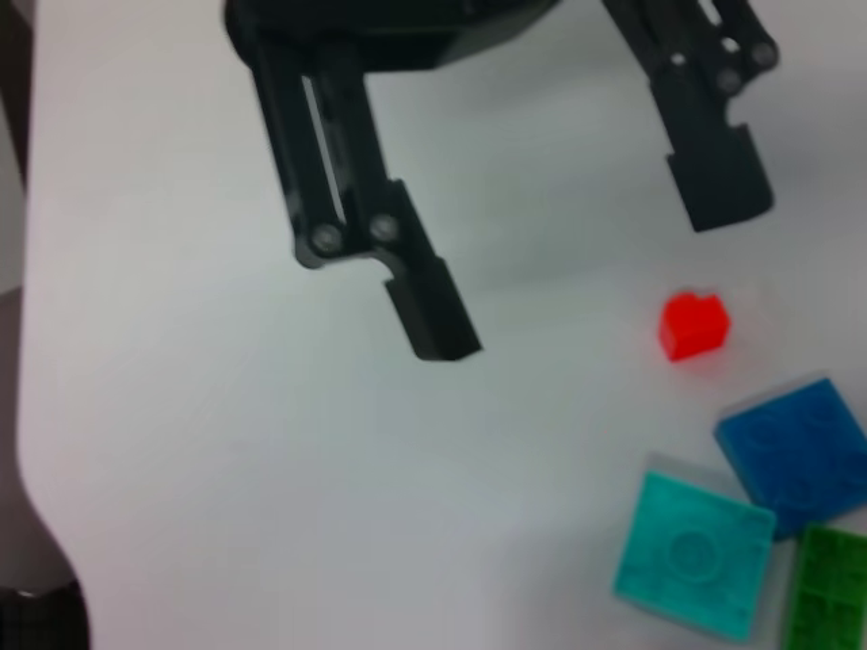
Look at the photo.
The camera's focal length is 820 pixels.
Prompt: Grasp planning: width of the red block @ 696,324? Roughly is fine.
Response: It measures about 2 centimetres.

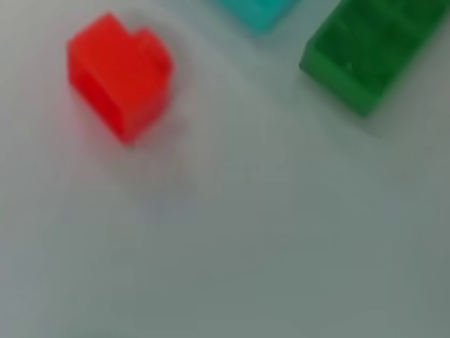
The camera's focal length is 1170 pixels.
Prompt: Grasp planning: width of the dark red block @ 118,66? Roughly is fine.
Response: It measures about 2 centimetres.

